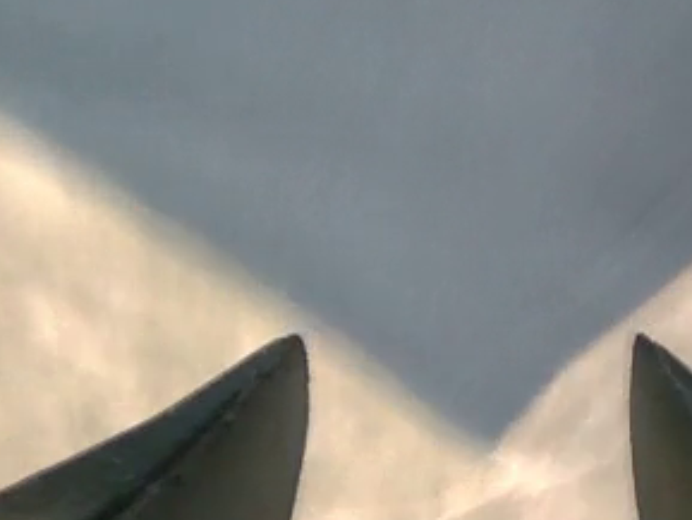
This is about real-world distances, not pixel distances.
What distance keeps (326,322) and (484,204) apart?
0.058m

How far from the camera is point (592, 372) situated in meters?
0.262

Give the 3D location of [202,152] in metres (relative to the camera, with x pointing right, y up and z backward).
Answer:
(-0.036, 0.028, -0.248)

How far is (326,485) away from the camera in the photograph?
11.74 inches

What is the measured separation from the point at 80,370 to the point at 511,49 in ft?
0.518

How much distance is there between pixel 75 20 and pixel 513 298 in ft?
0.427

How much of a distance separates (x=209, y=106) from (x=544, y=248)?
9.3 cm

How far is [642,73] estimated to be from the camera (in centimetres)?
21.8

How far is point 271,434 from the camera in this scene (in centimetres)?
13.1

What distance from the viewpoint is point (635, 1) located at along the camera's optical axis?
21.0 cm

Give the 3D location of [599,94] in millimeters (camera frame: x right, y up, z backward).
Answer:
(62, 40, -222)

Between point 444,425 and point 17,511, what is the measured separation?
0.202m

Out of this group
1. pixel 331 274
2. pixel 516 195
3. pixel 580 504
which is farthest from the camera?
pixel 580 504

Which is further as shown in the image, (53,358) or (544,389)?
(53,358)

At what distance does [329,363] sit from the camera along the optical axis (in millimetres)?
275

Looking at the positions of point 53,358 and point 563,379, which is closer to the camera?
point 563,379

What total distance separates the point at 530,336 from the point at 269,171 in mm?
84

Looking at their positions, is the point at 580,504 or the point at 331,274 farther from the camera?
the point at 580,504

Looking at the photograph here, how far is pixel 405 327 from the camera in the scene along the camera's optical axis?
26.5 cm

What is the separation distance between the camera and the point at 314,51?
230 millimetres

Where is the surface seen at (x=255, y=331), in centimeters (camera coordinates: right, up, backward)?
(-2.5, -2.0, -27.3)

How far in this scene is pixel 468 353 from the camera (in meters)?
0.266

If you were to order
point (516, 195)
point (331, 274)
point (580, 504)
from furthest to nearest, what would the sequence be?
point (580, 504) > point (331, 274) > point (516, 195)
